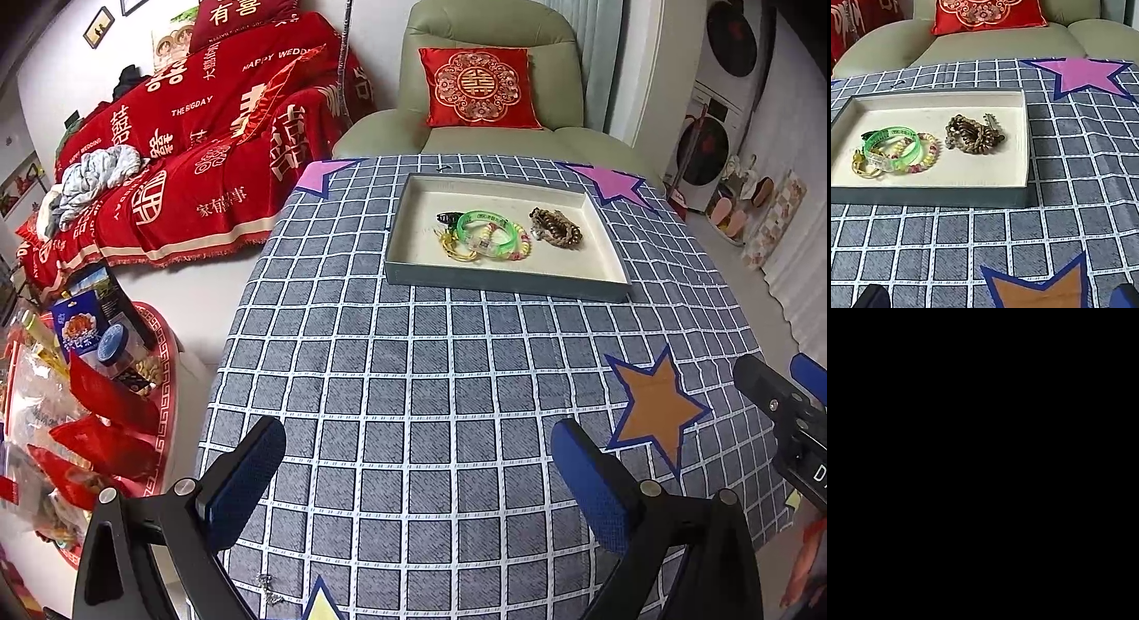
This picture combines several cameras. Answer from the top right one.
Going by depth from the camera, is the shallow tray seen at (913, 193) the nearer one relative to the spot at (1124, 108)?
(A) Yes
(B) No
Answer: A
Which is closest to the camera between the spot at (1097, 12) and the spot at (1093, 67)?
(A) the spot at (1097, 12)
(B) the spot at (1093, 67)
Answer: B
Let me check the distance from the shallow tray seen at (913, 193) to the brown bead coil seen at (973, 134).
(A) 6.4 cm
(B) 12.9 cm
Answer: B
